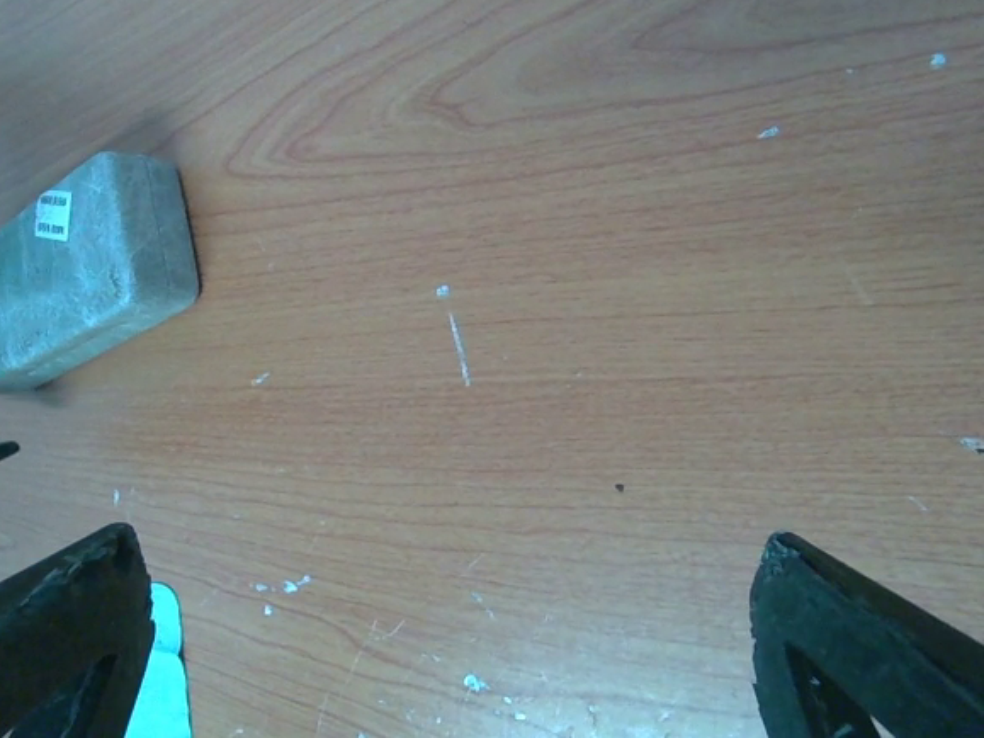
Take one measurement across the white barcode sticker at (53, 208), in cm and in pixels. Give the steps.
Physical size ≈ 2.0 cm
Endpoints: (53, 191), (53, 238)
Apparent size = 238 - 191 = 47 px
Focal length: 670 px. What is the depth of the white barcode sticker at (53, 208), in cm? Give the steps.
Distance from the camera = focal length · physical size / apparent size = 670 · 2.0 / 47 = 28.5 cm
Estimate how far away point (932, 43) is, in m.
0.146
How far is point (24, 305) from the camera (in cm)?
29.1
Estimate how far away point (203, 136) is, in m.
0.279
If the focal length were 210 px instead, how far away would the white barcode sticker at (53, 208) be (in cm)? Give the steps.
Distance from the camera = focal length · physical size / apparent size = 210 · 2.0 / 47 = 8.9 cm
